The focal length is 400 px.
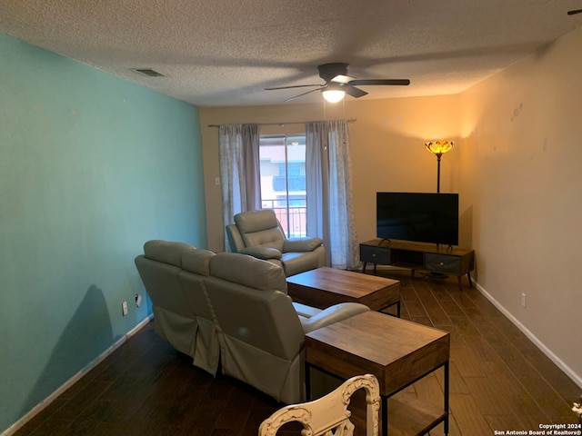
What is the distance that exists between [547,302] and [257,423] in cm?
242

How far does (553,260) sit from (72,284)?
145 inches

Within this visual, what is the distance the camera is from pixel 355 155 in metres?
5.81

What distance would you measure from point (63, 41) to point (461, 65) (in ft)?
11.2

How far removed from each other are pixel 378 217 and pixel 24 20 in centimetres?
438

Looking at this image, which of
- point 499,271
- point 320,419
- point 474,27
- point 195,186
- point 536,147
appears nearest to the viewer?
point 320,419

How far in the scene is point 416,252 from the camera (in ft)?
16.5

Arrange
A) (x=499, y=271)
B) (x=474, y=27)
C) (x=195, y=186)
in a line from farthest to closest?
(x=195, y=186) → (x=499, y=271) → (x=474, y=27)

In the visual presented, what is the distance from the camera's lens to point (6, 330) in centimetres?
244

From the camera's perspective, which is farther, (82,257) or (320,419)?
(82,257)

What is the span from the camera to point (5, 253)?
96.7 inches

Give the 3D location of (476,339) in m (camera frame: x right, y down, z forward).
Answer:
(1.61, 1.06, 3.48)

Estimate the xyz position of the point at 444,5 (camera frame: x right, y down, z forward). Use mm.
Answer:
(891, -1234, 2318)

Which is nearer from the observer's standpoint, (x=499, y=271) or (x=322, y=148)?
(x=499, y=271)

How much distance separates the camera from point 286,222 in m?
6.23

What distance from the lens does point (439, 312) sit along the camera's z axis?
13.4ft

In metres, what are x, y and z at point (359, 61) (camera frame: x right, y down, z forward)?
(0.60, -1.38, 3.51)

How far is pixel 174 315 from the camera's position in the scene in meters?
3.23

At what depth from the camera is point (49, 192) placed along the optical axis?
282cm

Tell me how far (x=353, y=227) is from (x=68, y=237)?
151 inches

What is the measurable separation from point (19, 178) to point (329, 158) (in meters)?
4.03

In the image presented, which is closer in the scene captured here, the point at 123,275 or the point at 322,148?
the point at 123,275

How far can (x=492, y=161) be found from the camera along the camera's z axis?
4.29m
